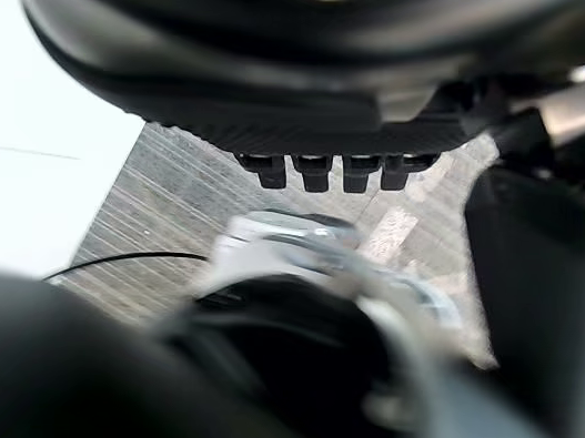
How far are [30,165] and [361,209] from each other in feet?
1.682

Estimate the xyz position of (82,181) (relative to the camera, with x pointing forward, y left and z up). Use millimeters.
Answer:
(643, 367, 64)

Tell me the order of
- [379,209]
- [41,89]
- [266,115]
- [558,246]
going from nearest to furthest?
1. [558,246]
2. [266,115]
3. [41,89]
4. [379,209]

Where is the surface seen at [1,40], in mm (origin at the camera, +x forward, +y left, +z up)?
(385, 297, 182)

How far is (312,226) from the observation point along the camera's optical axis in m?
0.630

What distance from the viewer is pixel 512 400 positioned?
45 millimetres

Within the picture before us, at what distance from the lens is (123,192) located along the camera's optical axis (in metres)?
0.662

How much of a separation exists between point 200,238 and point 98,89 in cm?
61.9

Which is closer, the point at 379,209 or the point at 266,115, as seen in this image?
the point at 266,115

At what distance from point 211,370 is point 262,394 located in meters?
0.011

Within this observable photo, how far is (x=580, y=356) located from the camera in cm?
3.9

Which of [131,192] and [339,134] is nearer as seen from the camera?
[339,134]

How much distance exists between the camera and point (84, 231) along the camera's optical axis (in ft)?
2.244

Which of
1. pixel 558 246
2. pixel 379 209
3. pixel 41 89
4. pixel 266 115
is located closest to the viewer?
pixel 558 246

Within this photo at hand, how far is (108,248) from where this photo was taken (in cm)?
68.0

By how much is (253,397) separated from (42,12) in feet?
0.225

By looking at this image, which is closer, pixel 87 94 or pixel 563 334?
pixel 563 334

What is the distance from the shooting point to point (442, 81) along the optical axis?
49 mm

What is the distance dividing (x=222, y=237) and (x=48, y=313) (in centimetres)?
61.4

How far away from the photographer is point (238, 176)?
0.638 meters

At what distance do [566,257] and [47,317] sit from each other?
0.225ft

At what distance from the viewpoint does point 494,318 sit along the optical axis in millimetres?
47

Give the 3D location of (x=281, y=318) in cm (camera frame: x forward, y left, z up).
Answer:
(7.9, 0.2, -2.4)
